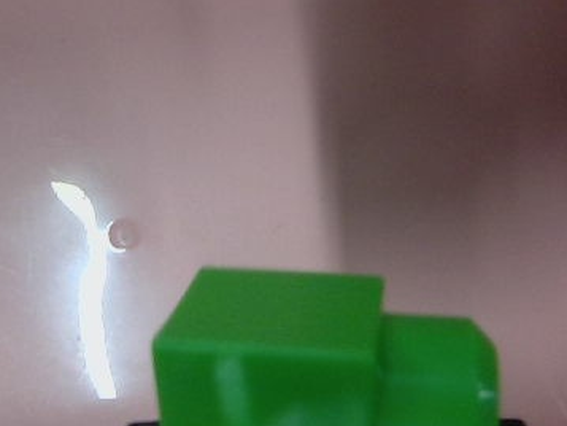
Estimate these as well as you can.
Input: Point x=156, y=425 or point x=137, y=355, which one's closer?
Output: point x=156, y=425
